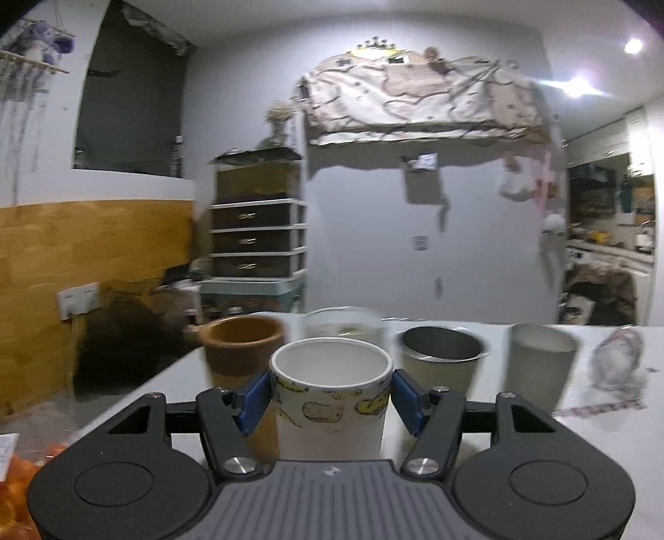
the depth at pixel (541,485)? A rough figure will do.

45 mm

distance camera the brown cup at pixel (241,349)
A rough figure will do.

217 mm

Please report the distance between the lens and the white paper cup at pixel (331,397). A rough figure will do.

116 mm

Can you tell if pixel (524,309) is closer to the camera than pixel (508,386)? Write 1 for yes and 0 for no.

0

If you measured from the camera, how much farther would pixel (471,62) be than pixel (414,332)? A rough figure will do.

608 mm

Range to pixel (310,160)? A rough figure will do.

1164 mm

